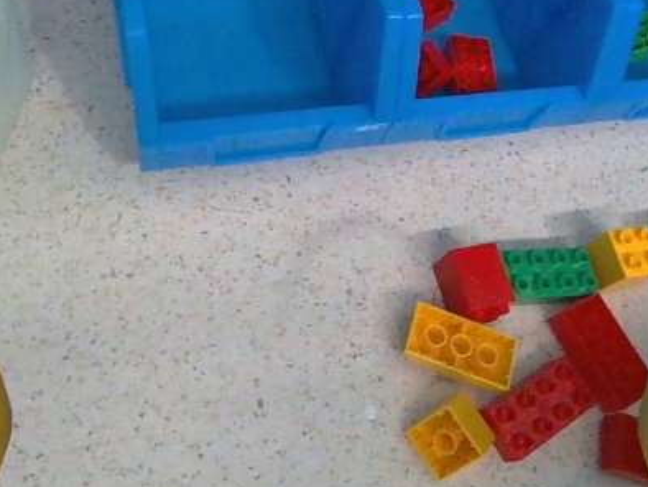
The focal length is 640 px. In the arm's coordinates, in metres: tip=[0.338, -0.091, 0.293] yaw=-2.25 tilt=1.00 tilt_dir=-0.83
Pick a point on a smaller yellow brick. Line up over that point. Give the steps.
Smaller yellow brick: pixel (453, 436)
Spot straight below the gripper: (208, 485)
Error right in the image ~ 0.129 m
Error up in the image ~ 0.025 m
Image right, in the arm's axes = (cos(yaw), sin(yaw)) = (cos(-2.25), sin(-2.25)) = (-0.628, -0.778)
Image up, in the arm's axes = (-sin(yaw), cos(yaw)) = (0.778, -0.628)
Move = error right * image right + error up * image up = 0.129 * (-0.628, -0.778) + 0.025 * (0.778, -0.628) = (-0.062, -0.116) m
Target = tip + move = (0.338, -0.091) + (-0.062, -0.116) = (0.276, -0.207) m
Length of the move = sqrt((-0.062)**2 + (-0.116)**2) = 0.132 m
Already lined up (within 0.02 m)? 0.132 >= 0.02, so no
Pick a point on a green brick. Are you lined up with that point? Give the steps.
Green brick: pixel (545, 275)
Spot straight below the gripper: (208, 485)
Error right in the image ~ 0.198 m
Error up in the image ~ 0.120 m
Image right, in the arm's axes = (cos(yaw), sin(yaw)) = (cos(-2.25), sin(-2.25)) = (-0.628, -0.778)
Image up, in the arm's axes = (-sin(yaw), cos(yaw)) = (0.778, -0.628)
Move = error right * image right + error up * image up = 0.198 * (-0.628, -0.778) + 0.120 * (0.778, -0.628) = (-0.031, -0.229) m
Target = tip + move = (0.338, -0.091) + (-0.031, -0.229) = (0.307, -0.320) m
Length of the move = sqrt((-0.031)**2 + (-0.229)**2) = 0.231 m
Lined up (within 0.02 m)? 0.231 >= 0.02, so no
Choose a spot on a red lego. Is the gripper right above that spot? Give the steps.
Red lego: pixel (587, 329)
Spot straight below the gripper: (208, 485)
Error right in the image ~ 0.221 m
Error up in the image ~ 0.087 m
Image right, in the arm's axes = (cos(yaw), sin(yaw)) = (cos(-2.25), sin(-2.25)) = (-0.628, -0.778)
Image up, in the arm's axes = (-sin(yaw), cos(yaw)) = (0.778, -0.628)
Move = error right * image right + error up * image up = 0.221 * (-0.628, -0.778) + 0.087 * (0.778, -0.628) = (-0.071, -0.227) m
Target = tip + move = (0.338, -0.091) + (-0.071, -0.227) = (0.267, -0.318) m
Length of the move = sqrt((-0.071)**2 + (-0.227)**2) = 0.238 m
Lined up (within 0.02 m)? 0.238 >= 0.02, so no
